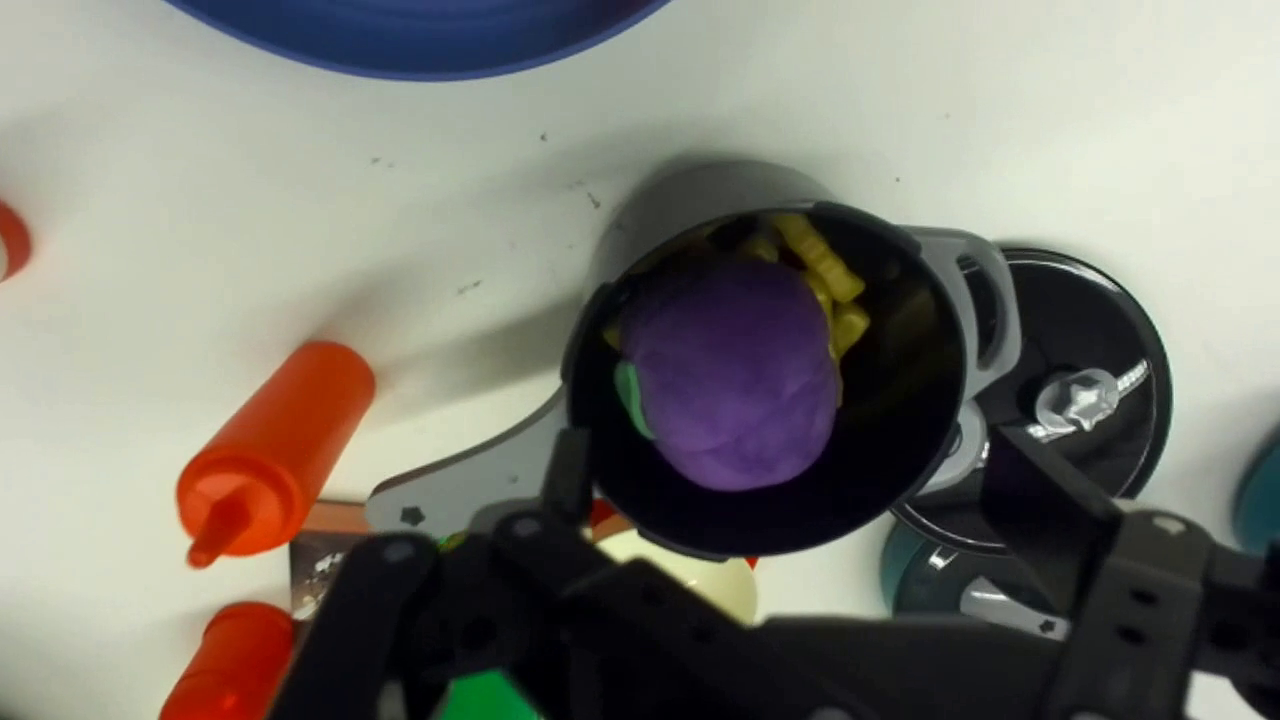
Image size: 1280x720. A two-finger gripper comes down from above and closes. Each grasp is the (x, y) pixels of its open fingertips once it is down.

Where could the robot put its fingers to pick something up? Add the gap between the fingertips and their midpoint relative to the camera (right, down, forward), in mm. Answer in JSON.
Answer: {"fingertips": [[152, 438], [336, 543]], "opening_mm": 57, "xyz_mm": [-113, 38, 211]}

